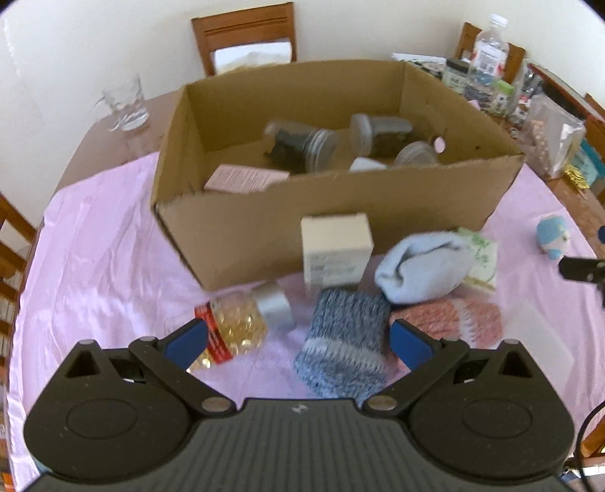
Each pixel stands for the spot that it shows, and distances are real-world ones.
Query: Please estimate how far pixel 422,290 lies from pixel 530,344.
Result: 10.5 cm
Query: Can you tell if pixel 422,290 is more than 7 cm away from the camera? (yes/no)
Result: Yes
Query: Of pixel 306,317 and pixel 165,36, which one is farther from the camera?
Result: Pixel 165,36
